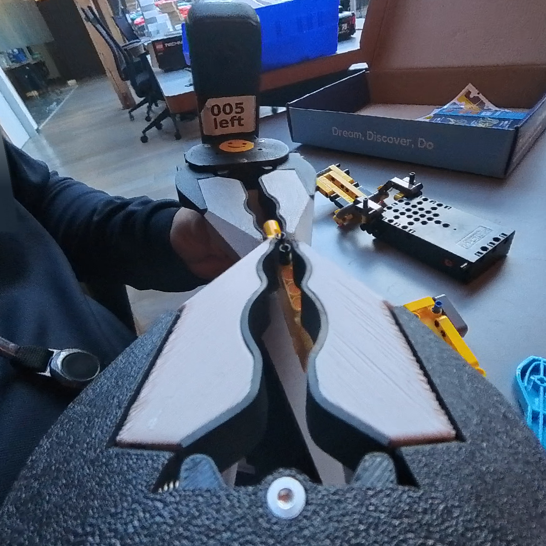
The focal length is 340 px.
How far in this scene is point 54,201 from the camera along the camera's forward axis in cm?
34.8

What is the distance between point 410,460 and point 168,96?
0.771 metres

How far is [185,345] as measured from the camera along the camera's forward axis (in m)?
0.085

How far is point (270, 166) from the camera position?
24.1 cm

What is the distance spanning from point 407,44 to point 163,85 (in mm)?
524

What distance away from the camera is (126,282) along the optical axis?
360 mm

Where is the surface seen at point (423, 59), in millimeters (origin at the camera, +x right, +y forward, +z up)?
(258, 578, 362)

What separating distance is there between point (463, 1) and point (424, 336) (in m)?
0.677

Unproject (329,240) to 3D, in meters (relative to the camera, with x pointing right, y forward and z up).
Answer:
(0.061, 0.358, 0.034)

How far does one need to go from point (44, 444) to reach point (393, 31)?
757 millimetres

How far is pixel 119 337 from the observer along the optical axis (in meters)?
0.282

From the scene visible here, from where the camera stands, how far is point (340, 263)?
0.325 m

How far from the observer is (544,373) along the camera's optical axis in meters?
0.199

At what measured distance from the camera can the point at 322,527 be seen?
0.048 m

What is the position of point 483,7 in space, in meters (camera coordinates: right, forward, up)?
(0.321, 0.510, 0.401)

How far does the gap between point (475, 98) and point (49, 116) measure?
6114 mm

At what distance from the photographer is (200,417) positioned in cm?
6.8

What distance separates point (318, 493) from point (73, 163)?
13.180ft
